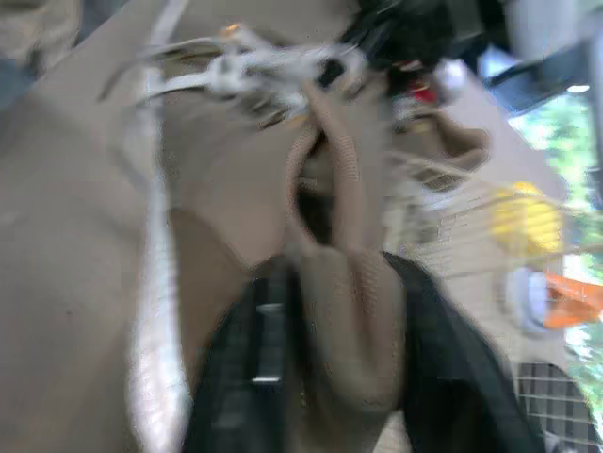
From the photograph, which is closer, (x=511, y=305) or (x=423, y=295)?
(x=423, y=295)

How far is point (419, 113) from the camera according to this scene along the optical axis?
0.374 meters

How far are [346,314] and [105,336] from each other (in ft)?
0.823

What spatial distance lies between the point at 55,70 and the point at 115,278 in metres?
0.174

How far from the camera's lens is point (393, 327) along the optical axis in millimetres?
66

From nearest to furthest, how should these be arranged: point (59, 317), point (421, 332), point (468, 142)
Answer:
point (421, 332) < point (59, 317) < point (468, 142)

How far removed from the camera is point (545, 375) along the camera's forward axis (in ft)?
1.490

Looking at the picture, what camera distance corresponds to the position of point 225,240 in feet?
0.352

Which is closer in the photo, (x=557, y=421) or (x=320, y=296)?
(x=320, y=296)

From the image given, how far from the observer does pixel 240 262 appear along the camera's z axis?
0.338 ft

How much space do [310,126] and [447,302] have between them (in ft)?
0.189

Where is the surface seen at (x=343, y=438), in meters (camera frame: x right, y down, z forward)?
(0.008, 0.040, 0.069)

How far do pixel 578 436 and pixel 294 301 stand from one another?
54.0 cm

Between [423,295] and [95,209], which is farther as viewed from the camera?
[95,209]

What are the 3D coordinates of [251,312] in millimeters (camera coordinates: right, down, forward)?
(-9, 16, 68)

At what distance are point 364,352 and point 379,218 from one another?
1.51 inches

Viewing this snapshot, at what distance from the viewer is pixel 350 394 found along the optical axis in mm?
62

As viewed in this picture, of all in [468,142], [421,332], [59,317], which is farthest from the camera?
[468,142]

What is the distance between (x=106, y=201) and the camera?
0.925 ft

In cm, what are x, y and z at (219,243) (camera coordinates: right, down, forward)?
(-2.4, 0.4, 10.8)

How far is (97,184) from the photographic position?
28.1 cm

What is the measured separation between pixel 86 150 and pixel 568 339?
586 millimetres

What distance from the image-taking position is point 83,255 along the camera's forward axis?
26.5cm
